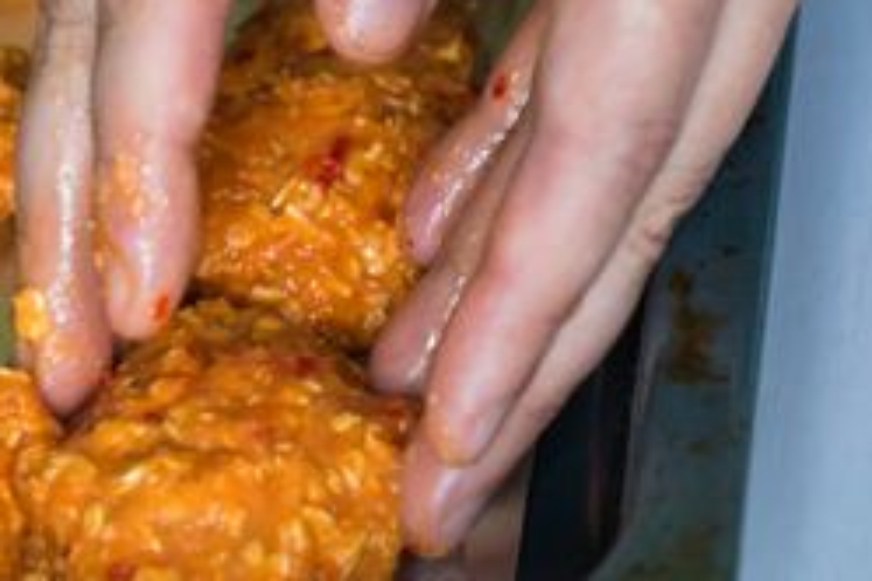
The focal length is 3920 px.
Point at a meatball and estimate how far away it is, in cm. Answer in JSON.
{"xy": [218, 495], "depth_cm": 60.8}
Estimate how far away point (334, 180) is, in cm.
67.0
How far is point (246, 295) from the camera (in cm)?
67.2
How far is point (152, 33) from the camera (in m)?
0.598
